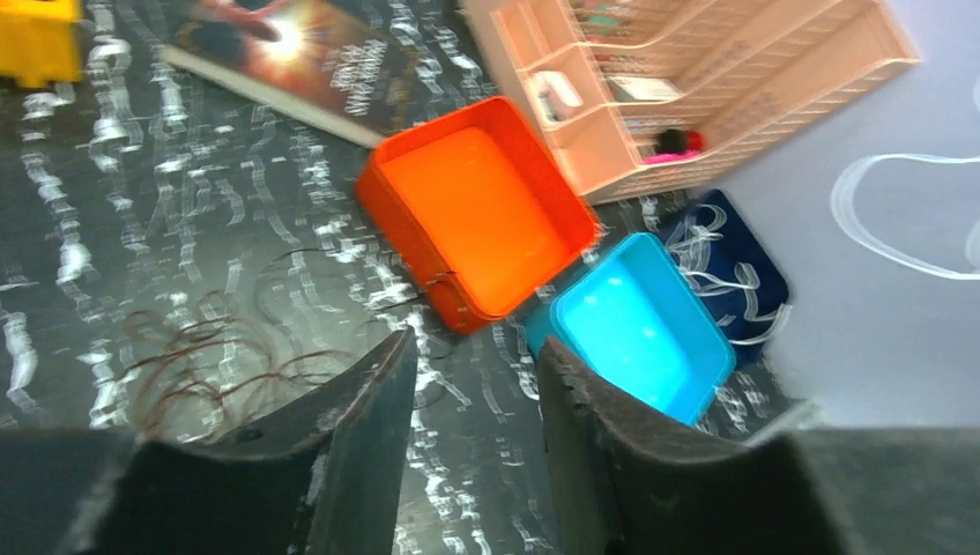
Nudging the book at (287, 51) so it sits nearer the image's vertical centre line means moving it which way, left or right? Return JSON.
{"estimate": "right"}
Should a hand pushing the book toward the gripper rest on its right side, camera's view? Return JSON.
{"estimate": "no"}
